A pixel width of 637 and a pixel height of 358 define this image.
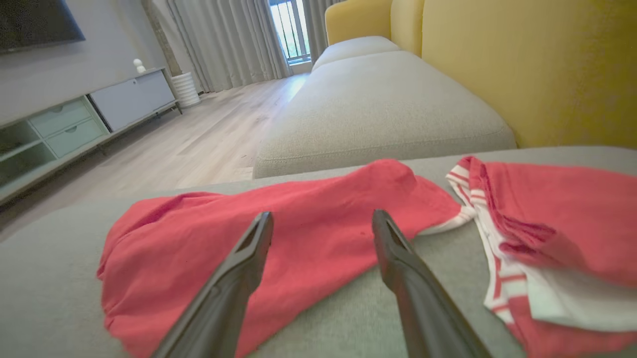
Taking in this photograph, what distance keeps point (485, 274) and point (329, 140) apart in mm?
395

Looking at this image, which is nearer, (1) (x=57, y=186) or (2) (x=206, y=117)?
(1) (x=57, y=186)

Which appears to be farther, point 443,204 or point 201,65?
point 201,65

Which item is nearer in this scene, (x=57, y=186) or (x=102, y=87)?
(x=57, y=186)

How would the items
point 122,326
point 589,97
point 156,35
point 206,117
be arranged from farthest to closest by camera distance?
1. point 156,35
2. point 206,117
3. point 589,97
4. point 122,326

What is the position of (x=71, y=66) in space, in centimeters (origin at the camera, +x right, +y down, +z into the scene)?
(-207.3, -110.9, 194.3)

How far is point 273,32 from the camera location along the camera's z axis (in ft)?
10.001

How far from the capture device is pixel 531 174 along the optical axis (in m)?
0.207

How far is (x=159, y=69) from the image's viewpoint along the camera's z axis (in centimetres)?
242.1

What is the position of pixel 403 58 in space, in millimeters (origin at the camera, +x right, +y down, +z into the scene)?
(358, -595, 1028)

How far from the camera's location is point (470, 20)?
66.9 centimetres

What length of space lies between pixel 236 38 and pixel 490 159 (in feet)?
12.136

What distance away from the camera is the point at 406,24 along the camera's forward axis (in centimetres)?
145.5

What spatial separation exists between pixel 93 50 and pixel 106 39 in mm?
207

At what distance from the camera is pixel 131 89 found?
2.099m

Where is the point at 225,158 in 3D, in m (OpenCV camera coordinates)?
(-0.552, -0.235, 1.445)

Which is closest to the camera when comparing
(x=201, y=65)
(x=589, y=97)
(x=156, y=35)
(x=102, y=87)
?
(x=589, y=97)

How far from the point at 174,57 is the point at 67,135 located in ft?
5.622

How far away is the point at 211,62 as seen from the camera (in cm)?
330.4

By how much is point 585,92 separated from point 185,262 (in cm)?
57.8

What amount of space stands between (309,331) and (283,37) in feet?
12.427

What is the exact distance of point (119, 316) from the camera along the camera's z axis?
16.9cm

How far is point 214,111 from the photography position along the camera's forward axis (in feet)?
8.255
